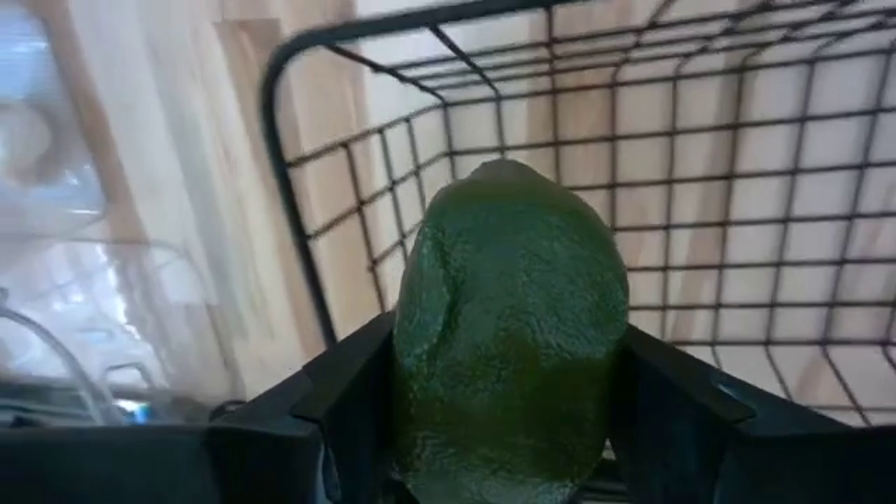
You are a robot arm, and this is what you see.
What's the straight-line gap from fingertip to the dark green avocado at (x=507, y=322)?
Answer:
3.0cm
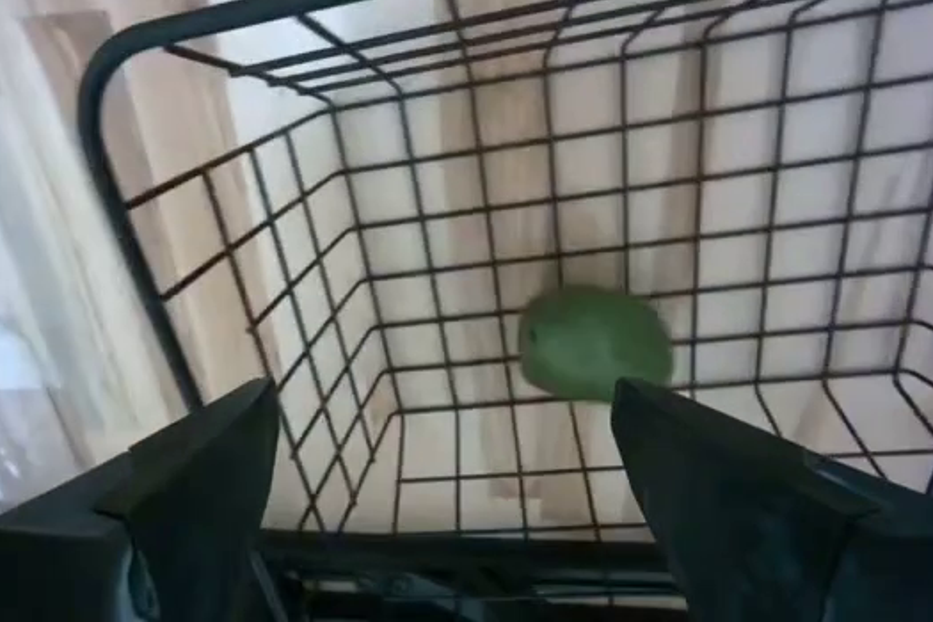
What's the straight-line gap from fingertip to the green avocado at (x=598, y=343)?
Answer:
13.7cm
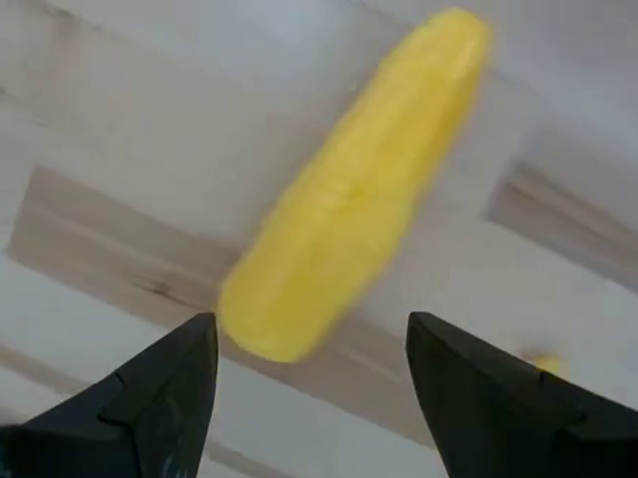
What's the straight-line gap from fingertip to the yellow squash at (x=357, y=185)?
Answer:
4.9cm
